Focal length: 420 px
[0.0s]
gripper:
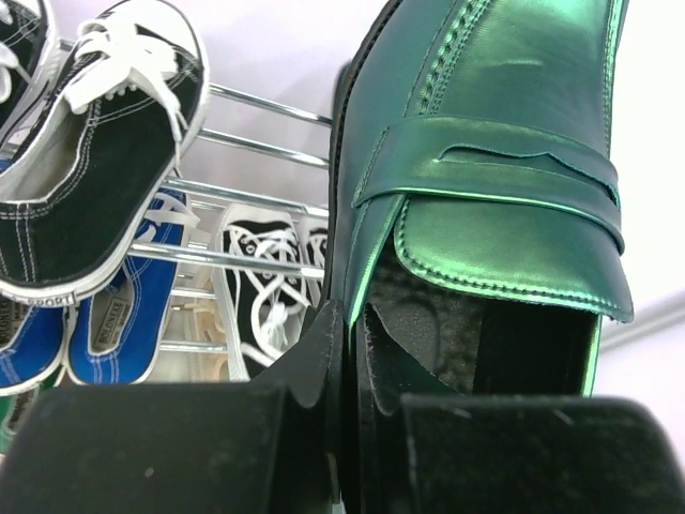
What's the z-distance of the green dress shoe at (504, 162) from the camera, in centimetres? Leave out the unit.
12.5
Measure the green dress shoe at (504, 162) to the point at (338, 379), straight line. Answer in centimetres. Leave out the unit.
8.4
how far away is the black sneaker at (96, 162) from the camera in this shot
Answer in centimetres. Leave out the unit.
21.2
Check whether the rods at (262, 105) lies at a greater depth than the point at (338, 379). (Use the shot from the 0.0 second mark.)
yes
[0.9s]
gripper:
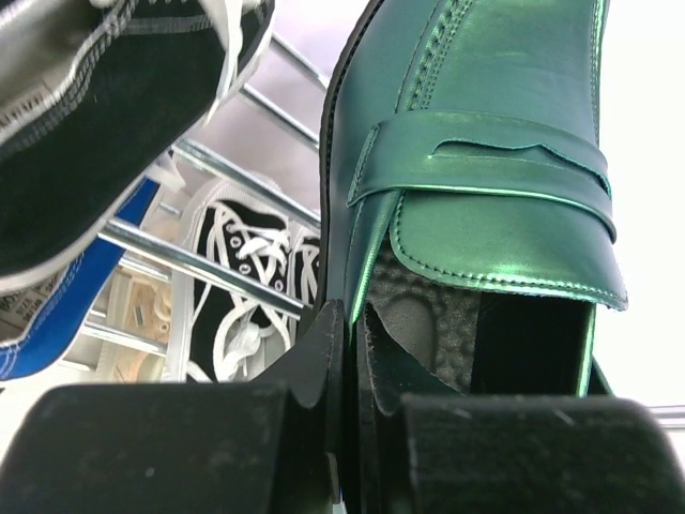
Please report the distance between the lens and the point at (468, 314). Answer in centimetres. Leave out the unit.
19.0
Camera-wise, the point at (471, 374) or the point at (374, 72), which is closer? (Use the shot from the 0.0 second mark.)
point at (374, 72)
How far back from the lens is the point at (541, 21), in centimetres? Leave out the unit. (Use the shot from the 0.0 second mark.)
14.1
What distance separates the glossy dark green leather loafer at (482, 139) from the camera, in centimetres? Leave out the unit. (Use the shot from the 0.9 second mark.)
12.6
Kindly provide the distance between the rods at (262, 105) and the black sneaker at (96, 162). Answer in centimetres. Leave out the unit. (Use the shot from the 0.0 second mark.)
28.6
